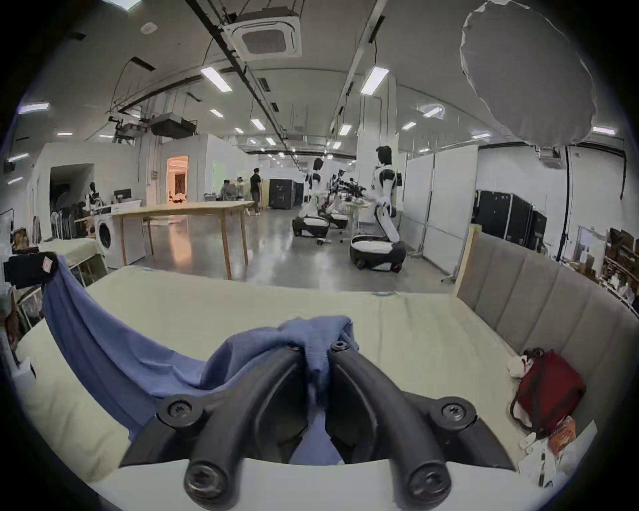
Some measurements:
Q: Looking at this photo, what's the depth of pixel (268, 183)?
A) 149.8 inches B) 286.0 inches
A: B) 286.0 inches
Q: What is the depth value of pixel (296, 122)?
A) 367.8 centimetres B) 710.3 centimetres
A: B) 710.3 centimetres
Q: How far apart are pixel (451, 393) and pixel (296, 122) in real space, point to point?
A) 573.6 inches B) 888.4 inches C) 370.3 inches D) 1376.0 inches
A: C) 370.3 inches
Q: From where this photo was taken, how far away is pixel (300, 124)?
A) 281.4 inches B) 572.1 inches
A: A) 281.4 inches
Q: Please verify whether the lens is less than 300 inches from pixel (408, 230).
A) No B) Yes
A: B) Yes
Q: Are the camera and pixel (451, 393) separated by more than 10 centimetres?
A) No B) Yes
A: B) Yes
